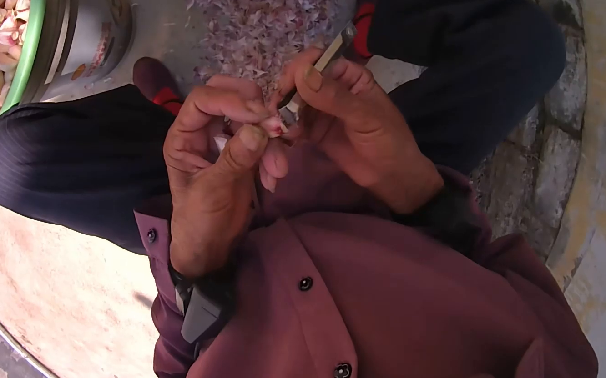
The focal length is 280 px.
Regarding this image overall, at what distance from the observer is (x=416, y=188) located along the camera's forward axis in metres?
0.222

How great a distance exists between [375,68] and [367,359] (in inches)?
26.92

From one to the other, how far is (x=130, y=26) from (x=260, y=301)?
606 millimetres

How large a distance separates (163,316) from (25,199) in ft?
0.592

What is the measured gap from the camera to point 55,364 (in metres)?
1.038

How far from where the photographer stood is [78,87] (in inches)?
19.28

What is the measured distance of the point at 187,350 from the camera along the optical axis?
237 millimetres

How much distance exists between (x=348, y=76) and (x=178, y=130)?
125mm

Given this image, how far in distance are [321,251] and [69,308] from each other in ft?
4.142

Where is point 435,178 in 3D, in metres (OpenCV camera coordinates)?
(0.118, -0.008, 0.227)

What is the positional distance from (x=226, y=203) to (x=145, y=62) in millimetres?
533

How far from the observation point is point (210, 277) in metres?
0.225

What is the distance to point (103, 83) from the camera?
0.517m

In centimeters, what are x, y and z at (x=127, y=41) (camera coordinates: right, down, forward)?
(-37.5, -33.5, 46.7)

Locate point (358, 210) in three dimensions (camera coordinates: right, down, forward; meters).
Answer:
(0.058, 0.022, 0.284)

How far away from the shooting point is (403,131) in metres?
0.191

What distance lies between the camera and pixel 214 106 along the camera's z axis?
0.153m

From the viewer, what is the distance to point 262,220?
0.289m
